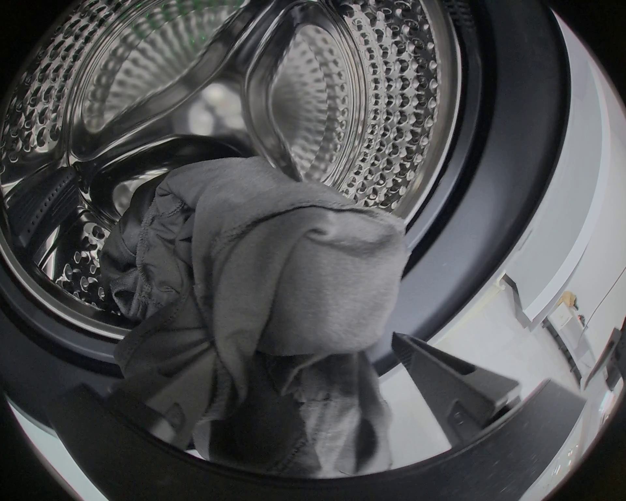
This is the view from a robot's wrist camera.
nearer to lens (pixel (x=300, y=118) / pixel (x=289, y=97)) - pixel (x=289, y=97)
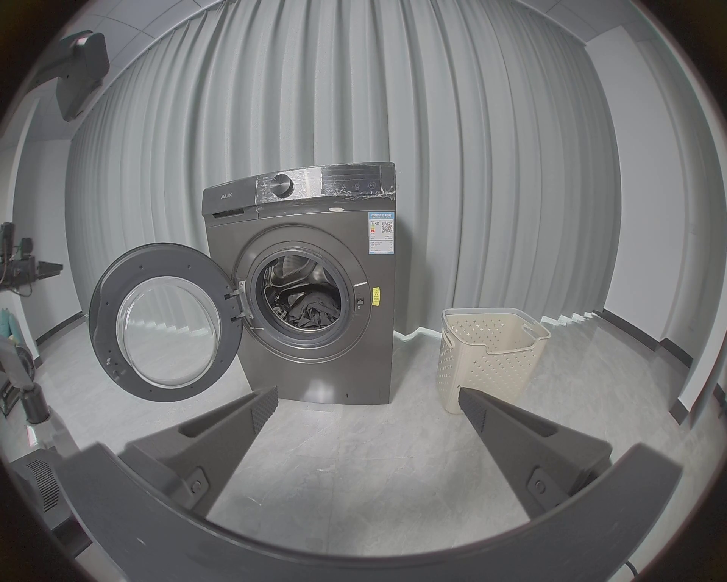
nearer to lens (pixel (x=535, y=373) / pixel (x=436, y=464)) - pixel (x=436, y=464)
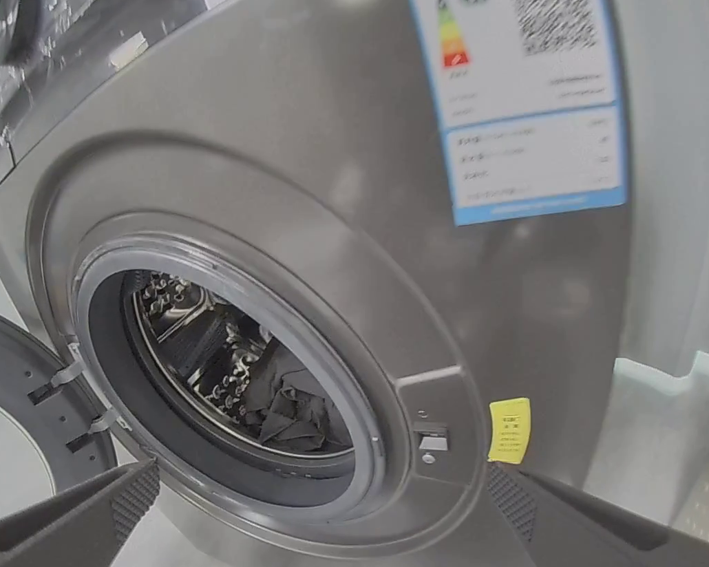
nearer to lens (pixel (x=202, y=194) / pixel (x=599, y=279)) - pixel (x=599, y=279)
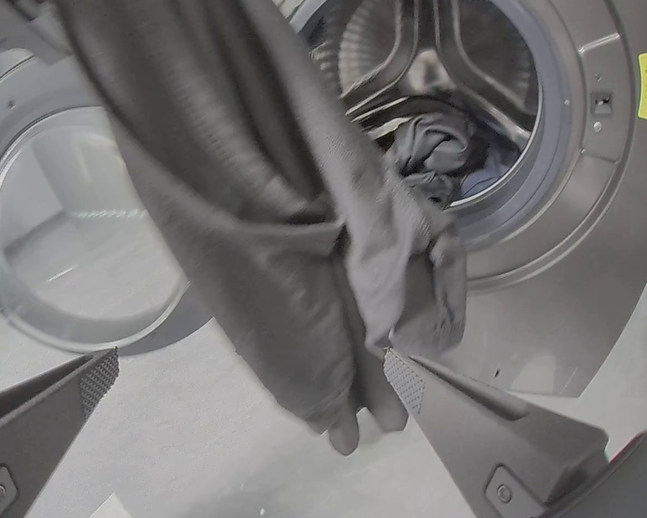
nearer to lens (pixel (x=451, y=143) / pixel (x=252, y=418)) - pixel (x=451, y=143)
